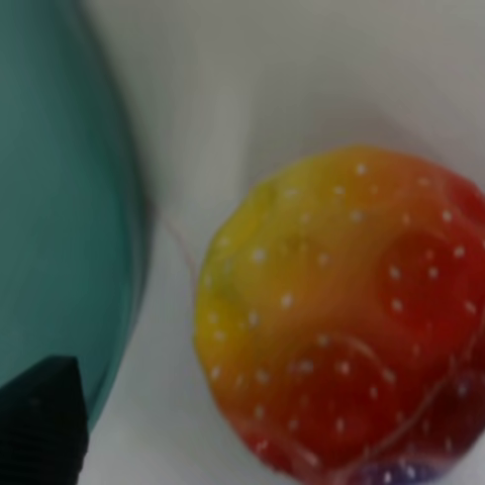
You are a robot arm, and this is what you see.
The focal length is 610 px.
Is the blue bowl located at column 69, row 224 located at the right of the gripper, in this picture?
no
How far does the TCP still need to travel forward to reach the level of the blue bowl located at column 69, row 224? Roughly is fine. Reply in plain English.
In the pointing direction, the distance still to close between the jaws and the blue bowl located at column 69, row 224 is 6 cm.
